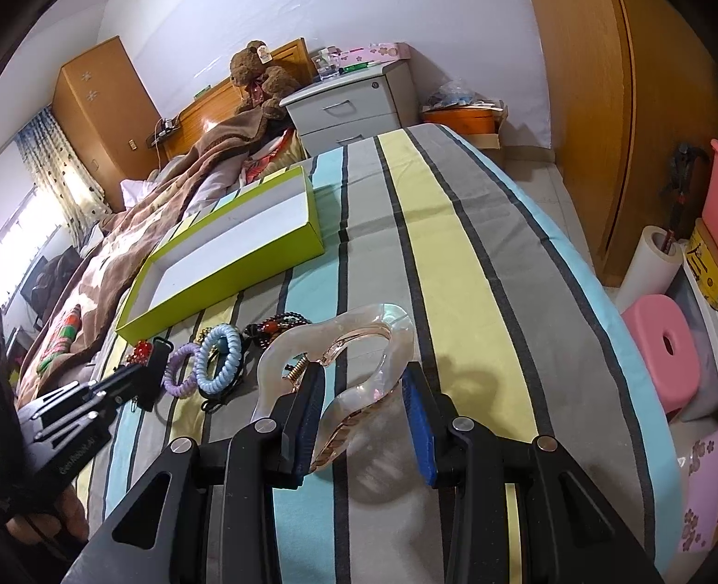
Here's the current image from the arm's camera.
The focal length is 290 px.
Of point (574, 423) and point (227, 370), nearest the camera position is point (574, 423).
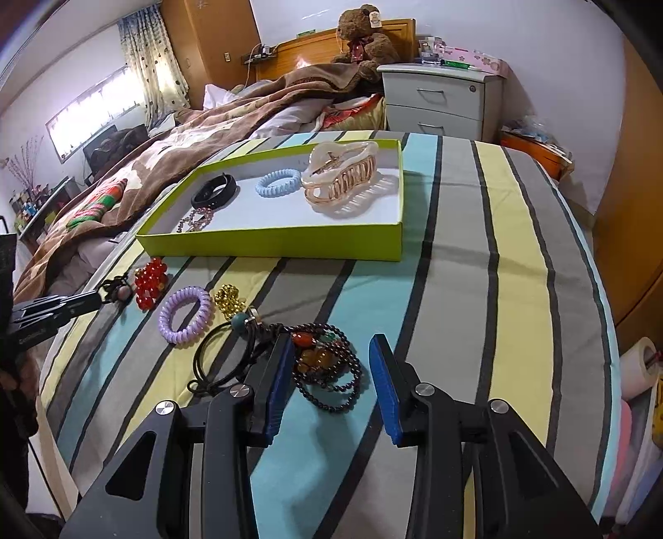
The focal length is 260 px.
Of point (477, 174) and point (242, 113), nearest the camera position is point (477, 174).
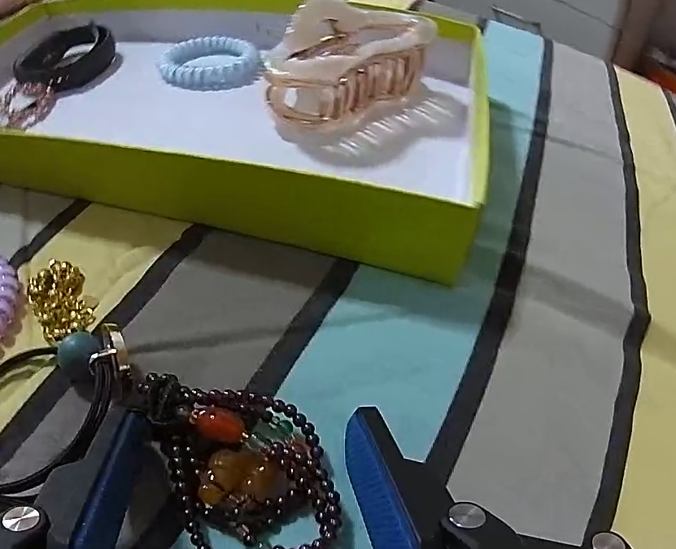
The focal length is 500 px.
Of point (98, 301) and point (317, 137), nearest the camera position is point (98, 301).
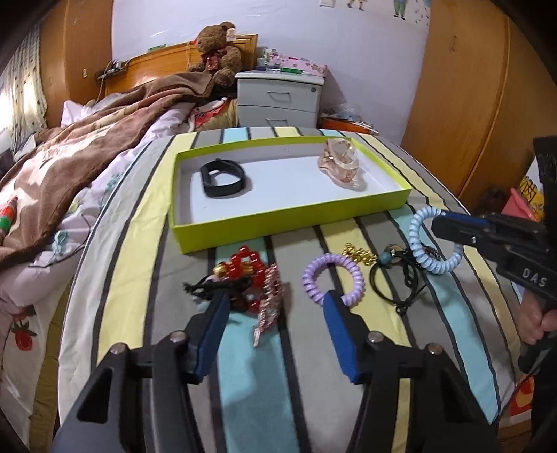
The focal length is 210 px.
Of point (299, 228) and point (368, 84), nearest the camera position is point (299, 228).
